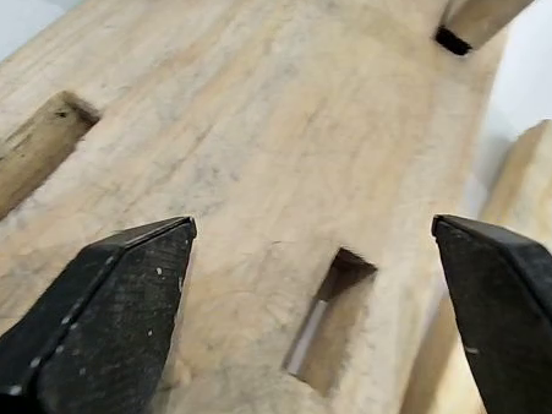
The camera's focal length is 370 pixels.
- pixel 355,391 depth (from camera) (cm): 9.6
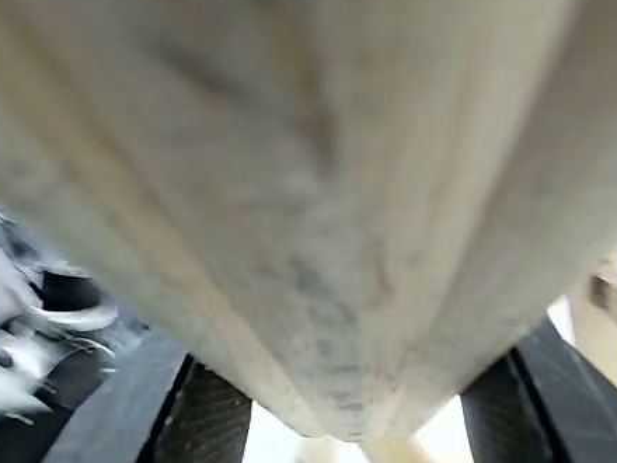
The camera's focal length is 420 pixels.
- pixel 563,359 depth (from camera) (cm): 5.9
